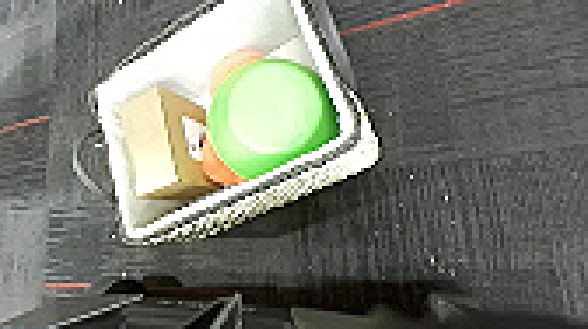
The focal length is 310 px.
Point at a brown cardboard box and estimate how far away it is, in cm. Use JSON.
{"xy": [162, 117], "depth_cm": 48.2}
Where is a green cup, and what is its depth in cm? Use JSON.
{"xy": [271, 117], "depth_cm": 42.1}
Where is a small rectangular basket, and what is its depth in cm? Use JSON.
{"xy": [229, 26], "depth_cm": 47.9}
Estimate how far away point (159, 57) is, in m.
0.50
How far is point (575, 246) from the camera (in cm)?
38.2
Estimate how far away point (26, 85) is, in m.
0.92
